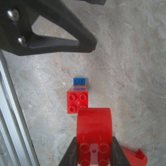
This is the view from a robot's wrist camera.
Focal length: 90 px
* **TCP correction for the red brick located at (94, 125):** left 0.0 cm / up 2.2 cm
* **distance from camera to the red brick located at (94, 125):** 8.4 cm
